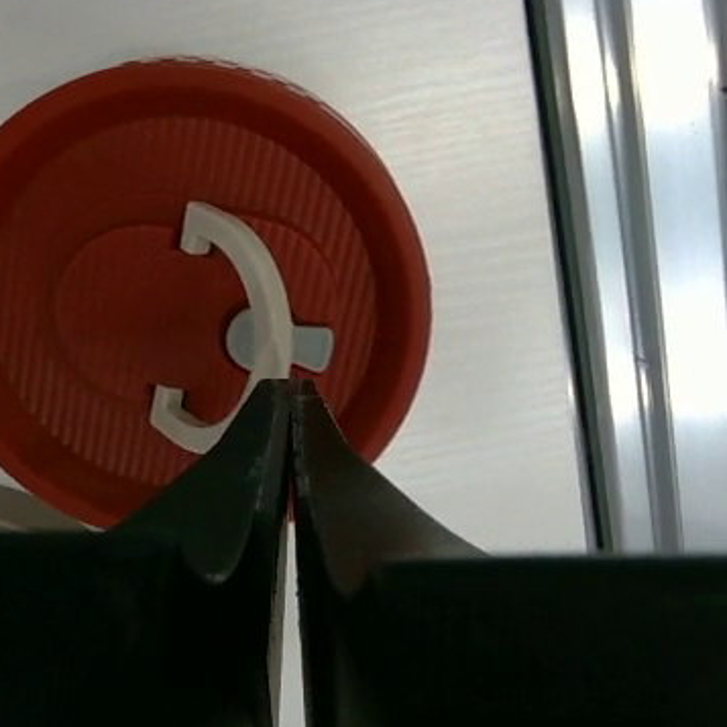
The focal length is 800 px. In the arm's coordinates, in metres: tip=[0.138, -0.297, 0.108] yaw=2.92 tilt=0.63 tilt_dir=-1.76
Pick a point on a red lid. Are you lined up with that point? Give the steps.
Red lid: at (70, 306)
Spot straight below the gripper: (290, 358)
Error right in the image ≈ -0.050 m
Error up in the image ≈ 0.009 m
Image right, in the arm's axes = (cos(yaw), sin(yaw)) = (cos(2.92), sin(2.92)) = (-0.976, 0.220)
Image up, in the arm's axes = (-sin(yaw), cos(yaw)) = (-0.220, -0.976)
Move = error right × image right + error up × image up = -0.050 × (-0.976, 0.220) + 0.009 × (-0.220, -0.976) = (0.047, -0.020) m
Goal = tip + move = (0.138, -0.297) + (0.047, -0.020) = (0.185, -0.317) m
Length of the move = √(0.047² + (-0.020)²) = 0.051 m
Lined up (within 0.02 m)? 0.051 ≥ 0.02, so no
